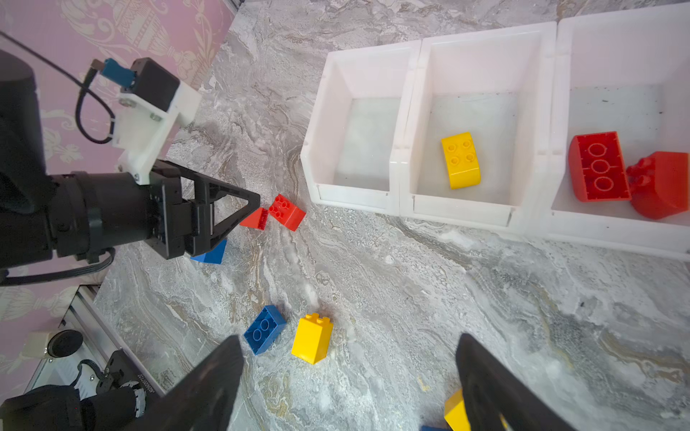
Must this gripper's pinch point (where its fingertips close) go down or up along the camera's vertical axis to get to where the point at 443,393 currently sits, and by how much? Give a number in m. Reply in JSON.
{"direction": "down", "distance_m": 0.125}

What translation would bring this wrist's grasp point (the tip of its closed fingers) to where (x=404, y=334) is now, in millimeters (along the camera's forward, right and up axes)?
(180, 66, -81)

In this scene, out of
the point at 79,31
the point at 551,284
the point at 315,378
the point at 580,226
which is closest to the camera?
the point at 580,226

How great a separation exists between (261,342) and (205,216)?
0.192 meters

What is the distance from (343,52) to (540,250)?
1.022ft

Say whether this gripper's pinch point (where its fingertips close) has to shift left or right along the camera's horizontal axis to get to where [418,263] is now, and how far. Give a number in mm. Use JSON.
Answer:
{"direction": "right", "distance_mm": 86}

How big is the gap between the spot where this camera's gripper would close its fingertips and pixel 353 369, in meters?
0.228

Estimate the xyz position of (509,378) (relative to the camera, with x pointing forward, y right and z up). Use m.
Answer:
(0.070, 0.047, -0.045)

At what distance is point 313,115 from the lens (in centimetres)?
30.2

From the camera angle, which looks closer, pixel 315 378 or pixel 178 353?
pixel 315 378

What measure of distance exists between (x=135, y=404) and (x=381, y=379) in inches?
14.97

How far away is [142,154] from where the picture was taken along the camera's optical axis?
20.1 cm

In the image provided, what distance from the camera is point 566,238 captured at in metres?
0.217

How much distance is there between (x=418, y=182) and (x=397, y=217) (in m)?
0.048

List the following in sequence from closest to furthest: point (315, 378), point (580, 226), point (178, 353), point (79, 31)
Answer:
point (580, 226)
point (315, 378)
point (178, 353)
point (79, 31)

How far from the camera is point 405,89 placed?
10.36 inches

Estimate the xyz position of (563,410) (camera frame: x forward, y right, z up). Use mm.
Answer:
(213, 191, -166)

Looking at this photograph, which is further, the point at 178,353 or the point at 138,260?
the point at 138,260

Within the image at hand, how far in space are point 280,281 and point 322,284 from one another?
0.225 feet

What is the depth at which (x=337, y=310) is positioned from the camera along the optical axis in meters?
0.310

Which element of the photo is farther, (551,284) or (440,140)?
(440,140)

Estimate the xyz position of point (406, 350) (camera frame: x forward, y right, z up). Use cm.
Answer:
(27.0, 6.6, -14.6)

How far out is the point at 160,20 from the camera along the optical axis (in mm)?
518

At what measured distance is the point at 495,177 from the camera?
11.02 inches

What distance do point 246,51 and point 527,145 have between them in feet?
1.819

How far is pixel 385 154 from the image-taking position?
340 mm

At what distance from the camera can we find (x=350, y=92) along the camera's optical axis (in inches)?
14.61
